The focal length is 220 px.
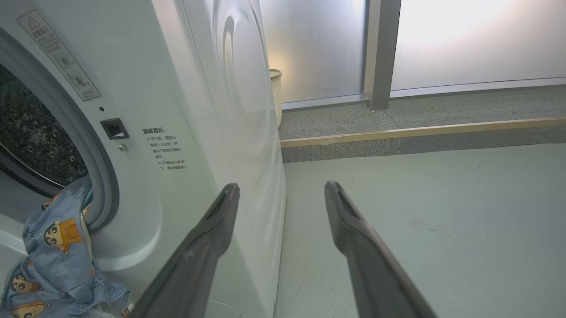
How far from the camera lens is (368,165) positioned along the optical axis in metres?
0.919

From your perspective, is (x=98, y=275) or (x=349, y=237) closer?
(x=349, y=237)

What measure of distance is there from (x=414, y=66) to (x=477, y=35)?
29.3 centimetres

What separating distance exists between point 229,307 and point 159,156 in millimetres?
330

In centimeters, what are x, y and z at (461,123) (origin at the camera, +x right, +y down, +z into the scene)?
(73.9, -14.1, 86.8)

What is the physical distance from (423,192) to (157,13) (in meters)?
0.863

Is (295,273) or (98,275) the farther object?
(295,273)

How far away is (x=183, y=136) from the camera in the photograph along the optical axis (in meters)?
0.203

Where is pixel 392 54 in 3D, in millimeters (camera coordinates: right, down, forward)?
(489, -448, 939)

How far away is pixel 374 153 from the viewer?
3.129 feet

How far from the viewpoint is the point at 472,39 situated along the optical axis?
965mm

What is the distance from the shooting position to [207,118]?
0.727ft

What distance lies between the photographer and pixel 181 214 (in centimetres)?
26.1

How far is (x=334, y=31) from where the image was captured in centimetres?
101.2

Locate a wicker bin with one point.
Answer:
(276,95)

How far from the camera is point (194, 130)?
0.201m

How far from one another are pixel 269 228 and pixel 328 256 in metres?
0.231
